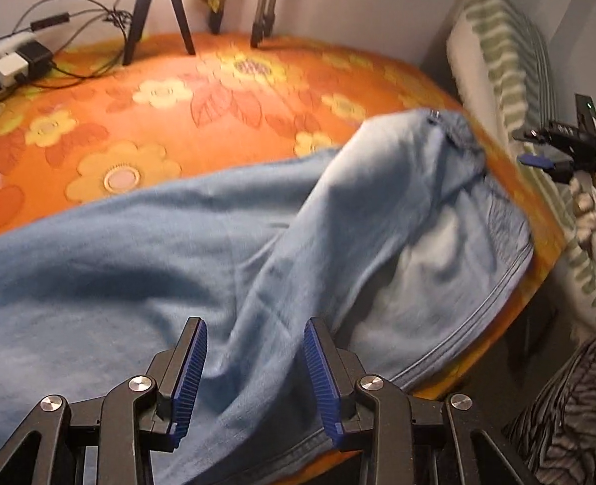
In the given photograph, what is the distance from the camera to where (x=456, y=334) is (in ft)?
0.764

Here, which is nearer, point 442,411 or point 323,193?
point 442,411

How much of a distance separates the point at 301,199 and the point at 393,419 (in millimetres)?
205

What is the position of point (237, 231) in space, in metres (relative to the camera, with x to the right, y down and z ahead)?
(-0.043, -0.008, 0.218)

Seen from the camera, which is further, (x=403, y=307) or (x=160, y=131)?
(x=160, y=131)

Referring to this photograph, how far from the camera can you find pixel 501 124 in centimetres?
63.3

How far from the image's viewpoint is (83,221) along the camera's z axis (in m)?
0.181

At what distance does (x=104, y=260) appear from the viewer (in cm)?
16.7

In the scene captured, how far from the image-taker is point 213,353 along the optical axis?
0.164 meters

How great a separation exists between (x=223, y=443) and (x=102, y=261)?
133mm

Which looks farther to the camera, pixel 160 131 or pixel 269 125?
pixel 269 125

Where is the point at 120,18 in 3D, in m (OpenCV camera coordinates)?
(-0.244, -0.331, 0.300)

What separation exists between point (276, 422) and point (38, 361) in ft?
0.501

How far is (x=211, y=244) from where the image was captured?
20.4cm

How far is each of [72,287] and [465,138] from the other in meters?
0.506

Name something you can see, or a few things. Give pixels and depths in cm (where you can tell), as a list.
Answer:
- orange flowered cover (72,134): 23.8 cm
- green striped cushion (506,60)
- zebra-patterned cloth (575,408)

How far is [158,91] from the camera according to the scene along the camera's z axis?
31.0 cm

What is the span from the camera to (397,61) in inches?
28.00
